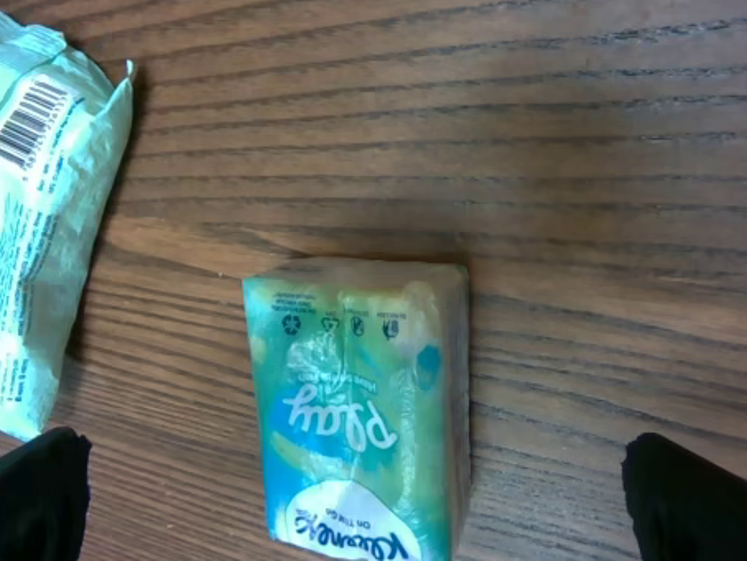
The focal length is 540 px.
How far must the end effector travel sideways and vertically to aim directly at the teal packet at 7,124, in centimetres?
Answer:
9.8 cm left / 4.6 cm up
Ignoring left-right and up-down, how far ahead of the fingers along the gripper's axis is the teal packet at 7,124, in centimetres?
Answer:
roughly 7.2 cm
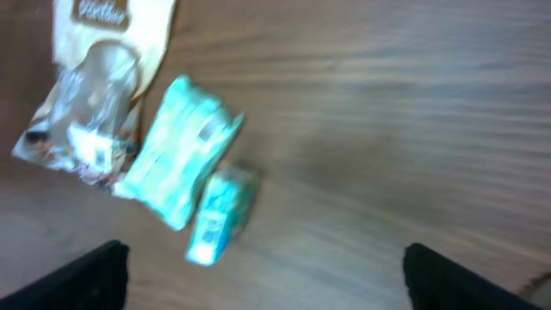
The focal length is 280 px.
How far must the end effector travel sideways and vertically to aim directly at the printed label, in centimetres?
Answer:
16.7 cm left / 8.4 cm up
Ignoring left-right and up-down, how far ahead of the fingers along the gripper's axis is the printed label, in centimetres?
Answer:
roughly 23.0 cm
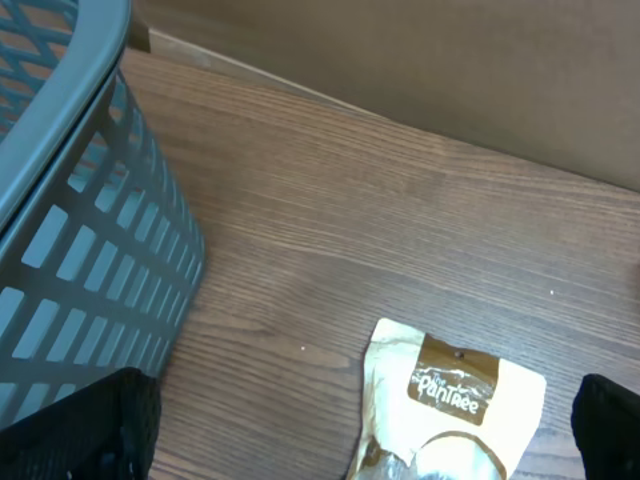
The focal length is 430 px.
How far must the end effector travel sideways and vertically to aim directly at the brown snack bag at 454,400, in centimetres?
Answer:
7.6 cm right / 20.3 cm down
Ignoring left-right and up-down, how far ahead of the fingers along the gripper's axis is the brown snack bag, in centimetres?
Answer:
roughly 19.2 cm
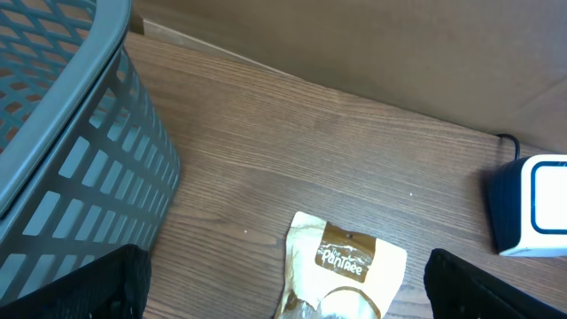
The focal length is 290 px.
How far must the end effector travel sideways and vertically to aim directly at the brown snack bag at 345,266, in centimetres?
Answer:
7.6 cm right / 20.3 cm down
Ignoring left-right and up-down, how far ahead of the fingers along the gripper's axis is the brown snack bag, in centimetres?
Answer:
roughly 19.2 cm
